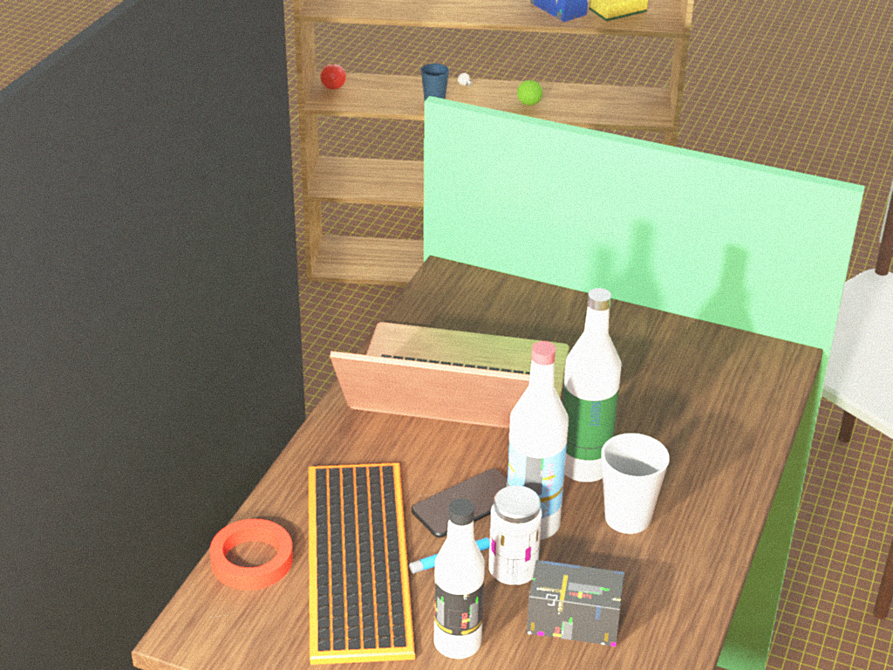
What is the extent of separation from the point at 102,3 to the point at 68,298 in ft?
11.24

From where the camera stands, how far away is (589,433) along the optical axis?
2145mm

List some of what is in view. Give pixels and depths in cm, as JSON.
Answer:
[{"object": "box", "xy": [575, 603], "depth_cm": 191.9}, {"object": "phone", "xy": [467, 488], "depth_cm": 217.1}]

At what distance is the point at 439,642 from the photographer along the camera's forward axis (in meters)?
1.93

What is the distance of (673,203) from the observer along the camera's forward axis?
95.05 inches

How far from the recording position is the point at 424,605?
6.572 ft

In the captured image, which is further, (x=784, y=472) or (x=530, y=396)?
(x=784, y=472)

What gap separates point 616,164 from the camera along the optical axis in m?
2.41

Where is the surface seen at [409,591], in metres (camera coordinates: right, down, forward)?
(-0.048, 0.335, 2.006)

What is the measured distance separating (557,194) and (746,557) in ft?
2.31

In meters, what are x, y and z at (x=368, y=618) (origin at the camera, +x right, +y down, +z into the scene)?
(-0.100, 0.362, 1.961)

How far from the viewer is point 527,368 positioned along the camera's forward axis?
2388 millimetres

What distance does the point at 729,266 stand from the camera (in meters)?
2.44

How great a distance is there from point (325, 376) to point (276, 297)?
2.976ft

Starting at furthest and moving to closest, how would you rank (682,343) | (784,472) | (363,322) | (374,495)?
(363,322), (784,472), (682,343), (374,495)

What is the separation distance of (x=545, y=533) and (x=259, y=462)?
2.991 ft

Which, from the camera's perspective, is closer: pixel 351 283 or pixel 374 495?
pixel 374 495

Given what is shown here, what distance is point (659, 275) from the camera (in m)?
2.50
